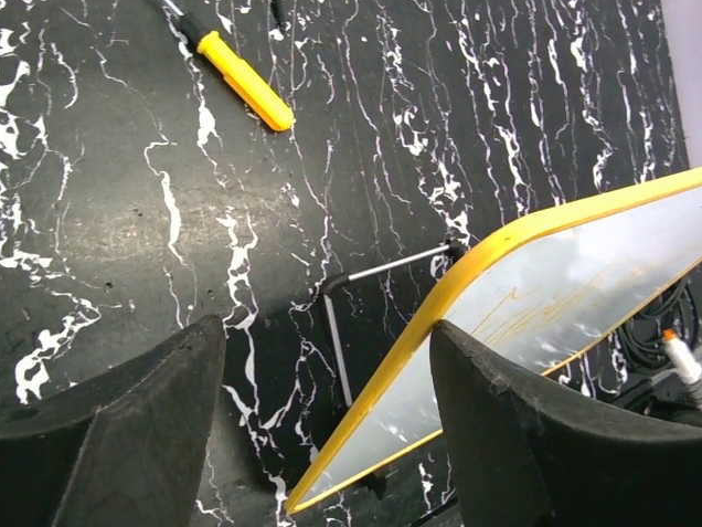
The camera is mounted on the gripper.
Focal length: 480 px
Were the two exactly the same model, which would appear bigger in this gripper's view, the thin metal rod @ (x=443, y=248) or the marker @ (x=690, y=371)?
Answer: the marker
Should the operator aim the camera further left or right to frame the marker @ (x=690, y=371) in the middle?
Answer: right
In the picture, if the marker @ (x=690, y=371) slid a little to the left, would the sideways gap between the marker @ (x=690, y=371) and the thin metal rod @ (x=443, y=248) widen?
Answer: no
